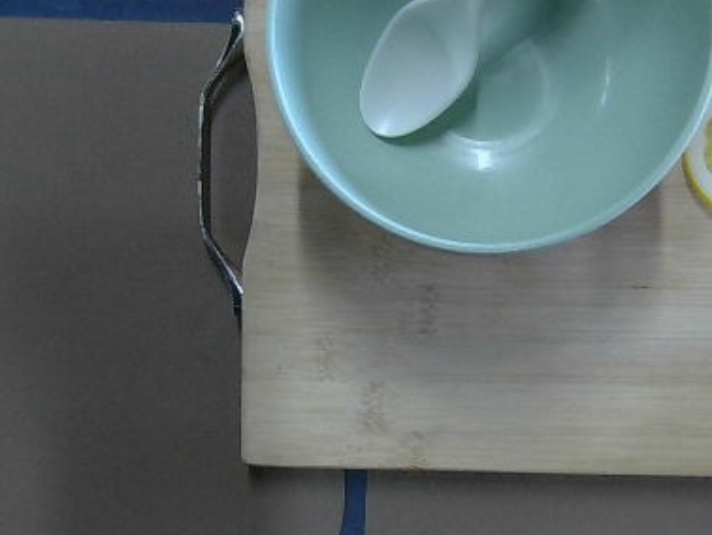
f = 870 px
Relative to the camera, the green bowl at (599, 147) sits at a depth of 29.0 centimeters.
Relative to the camera, the chopping board at (524, 392) sits at a depth of 33.2 centimeters.
As the crow flies, the chopping board at (524, 392) to the green bowl at (599, 147) is 9.9 centimeters.
The camera is separated from the point at (213, 147) by 35.2 centimeters.
The range from the camera to the point at (289, 274) is 33.9 centimeters.
The distance from the point at (618, 490) to the point at (164, 323) is 19.3 centimeters.
The direct distance between the point at (289, 274) and the point at (213, 147) works out to 5.9 centimeters.
In the real scene, the point at (628, 356) and the point at (174, 338) are separated by 17.9 centimeters, point to point.
